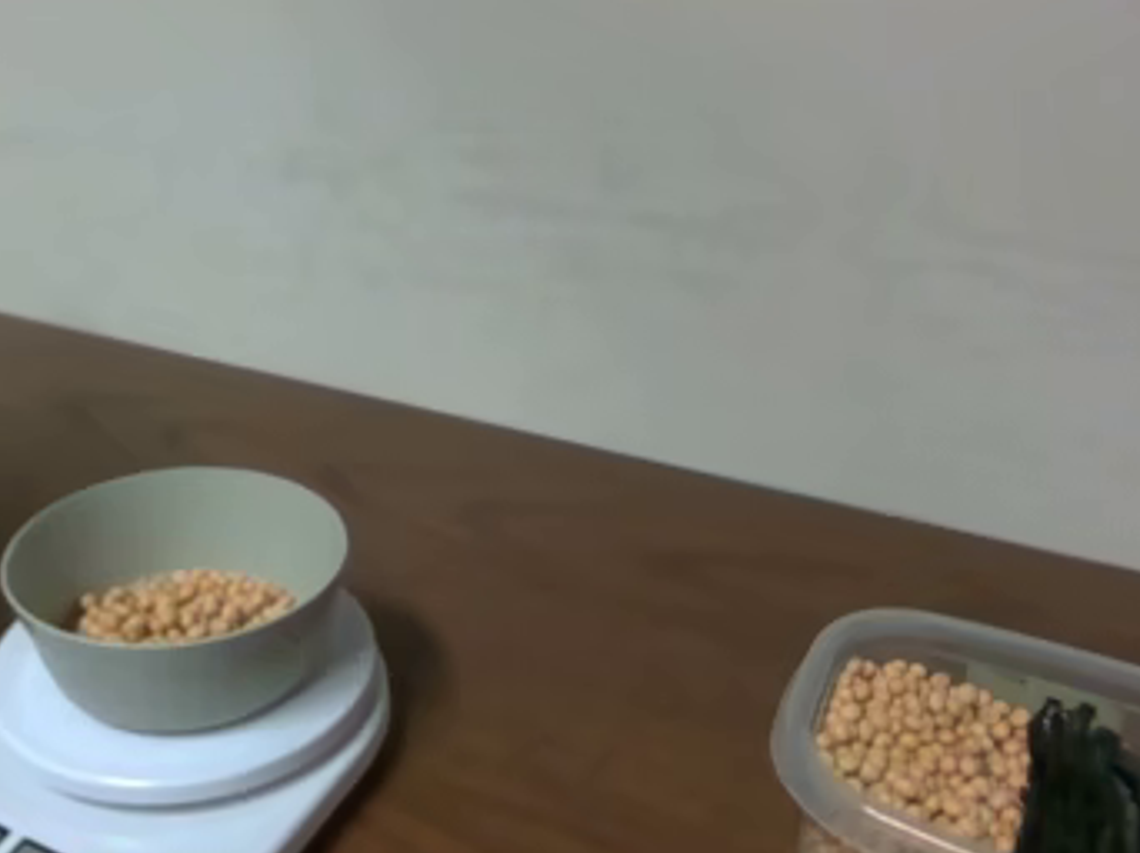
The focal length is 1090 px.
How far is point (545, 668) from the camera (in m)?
0.46
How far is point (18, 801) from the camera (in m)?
0.36
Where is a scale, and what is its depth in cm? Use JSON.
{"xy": [121, 838], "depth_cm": 34.4}
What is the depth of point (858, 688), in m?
0.36
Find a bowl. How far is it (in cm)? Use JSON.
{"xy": [235, 521], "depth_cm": 43.6}
